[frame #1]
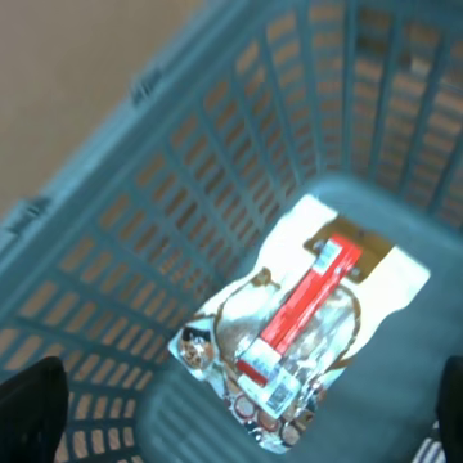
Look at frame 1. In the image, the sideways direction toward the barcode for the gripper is right.
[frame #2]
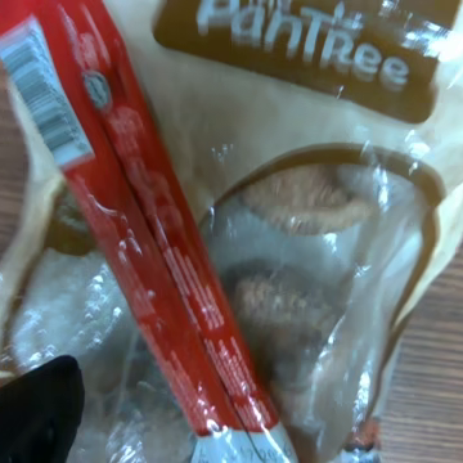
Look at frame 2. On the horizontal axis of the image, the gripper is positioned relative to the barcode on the right.
